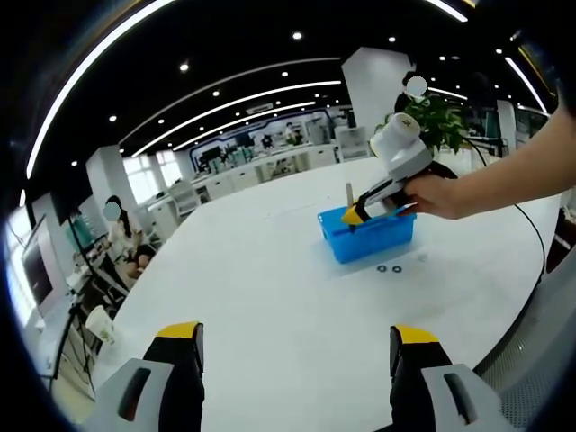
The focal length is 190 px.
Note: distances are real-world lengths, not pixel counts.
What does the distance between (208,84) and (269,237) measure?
376.1 cm

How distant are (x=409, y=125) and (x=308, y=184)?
67.0 centimetres

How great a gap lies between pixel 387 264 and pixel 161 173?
250.59 inches

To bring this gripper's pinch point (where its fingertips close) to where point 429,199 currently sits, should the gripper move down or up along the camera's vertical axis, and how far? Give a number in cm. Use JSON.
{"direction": "up", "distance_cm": 10.5}

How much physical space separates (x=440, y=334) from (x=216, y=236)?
601 mm

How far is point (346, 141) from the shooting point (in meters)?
2.514

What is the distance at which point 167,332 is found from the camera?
7.6 cm

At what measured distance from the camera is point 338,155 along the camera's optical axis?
2.585 meters

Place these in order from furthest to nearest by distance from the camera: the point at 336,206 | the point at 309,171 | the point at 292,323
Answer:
the point at 309,171 → the point at 336,206 → the point at 292,323

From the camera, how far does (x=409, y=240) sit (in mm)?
318

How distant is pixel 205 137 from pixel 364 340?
6043 mm

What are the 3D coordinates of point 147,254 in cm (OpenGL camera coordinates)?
(-154.2, -19.4, -146.9)

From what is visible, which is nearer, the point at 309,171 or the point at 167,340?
the point at 167,340

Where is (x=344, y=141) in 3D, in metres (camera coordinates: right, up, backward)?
(0.660, 1.375, -2.513)

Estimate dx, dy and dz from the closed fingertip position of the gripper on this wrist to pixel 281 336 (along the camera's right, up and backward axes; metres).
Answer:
(-0.027, -0.072, -0.105)

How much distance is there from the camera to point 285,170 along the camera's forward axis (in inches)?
166.89

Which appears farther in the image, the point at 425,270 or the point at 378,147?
the point at 425,270

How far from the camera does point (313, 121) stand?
187.05 inches

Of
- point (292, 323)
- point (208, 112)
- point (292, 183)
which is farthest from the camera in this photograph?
point (208, 112)

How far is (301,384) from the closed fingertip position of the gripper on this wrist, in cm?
10.9

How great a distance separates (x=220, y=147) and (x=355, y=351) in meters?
5.663

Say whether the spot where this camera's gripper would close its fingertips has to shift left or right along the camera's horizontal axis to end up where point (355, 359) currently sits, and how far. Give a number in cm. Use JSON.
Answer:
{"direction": "right", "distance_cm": 5.8}

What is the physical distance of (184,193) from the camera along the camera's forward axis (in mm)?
2473

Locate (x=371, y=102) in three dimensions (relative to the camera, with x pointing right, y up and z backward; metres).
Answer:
(1.278, 2.367, -2.607)

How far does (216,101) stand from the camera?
340.4 centimetres

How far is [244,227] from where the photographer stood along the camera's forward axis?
1.843 ft

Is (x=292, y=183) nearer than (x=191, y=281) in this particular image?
No
